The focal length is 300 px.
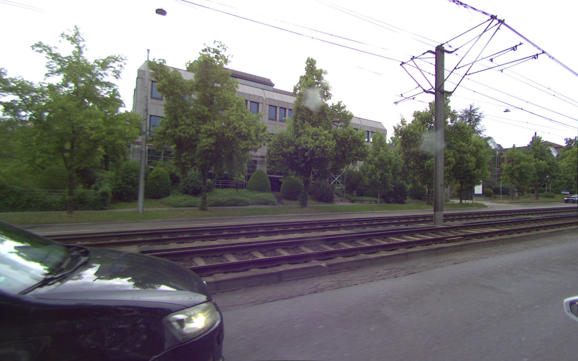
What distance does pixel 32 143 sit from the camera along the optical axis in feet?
51.4

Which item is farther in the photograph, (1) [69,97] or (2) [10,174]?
(2) [10,174]

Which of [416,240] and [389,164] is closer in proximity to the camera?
[416,240]

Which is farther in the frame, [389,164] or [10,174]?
[389,164]

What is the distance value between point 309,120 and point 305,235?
15028 millimetres

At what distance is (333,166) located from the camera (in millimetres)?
24116

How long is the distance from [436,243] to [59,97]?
674 inches

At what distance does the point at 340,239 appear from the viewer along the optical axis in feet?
27.9

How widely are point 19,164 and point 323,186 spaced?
23303 millimetres

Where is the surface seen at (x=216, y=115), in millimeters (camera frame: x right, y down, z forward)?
(-4708, -4064, 18623)

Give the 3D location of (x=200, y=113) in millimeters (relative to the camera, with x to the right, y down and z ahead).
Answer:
(-5620, -4079, 18298)

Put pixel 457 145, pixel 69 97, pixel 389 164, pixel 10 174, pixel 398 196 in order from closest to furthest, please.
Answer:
pixel 69 97
pixel 10 174
pixel 389 164
pixel 457 145
pixel 398 196

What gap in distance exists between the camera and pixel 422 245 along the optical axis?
6709 mm

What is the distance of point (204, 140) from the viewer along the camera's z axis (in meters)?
16.9

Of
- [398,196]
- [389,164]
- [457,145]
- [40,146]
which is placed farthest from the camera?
[398,196]

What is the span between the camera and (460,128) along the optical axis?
100 feet

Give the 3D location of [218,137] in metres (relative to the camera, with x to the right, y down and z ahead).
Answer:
(-4.75, -2.84, 19.28)

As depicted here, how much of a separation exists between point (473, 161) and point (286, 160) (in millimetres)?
23756

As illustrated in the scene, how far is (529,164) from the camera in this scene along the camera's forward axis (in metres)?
42.1

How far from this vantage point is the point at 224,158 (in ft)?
78.4

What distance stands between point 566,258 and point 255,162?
1155 inches

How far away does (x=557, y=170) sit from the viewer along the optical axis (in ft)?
156

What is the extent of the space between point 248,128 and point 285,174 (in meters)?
5.97
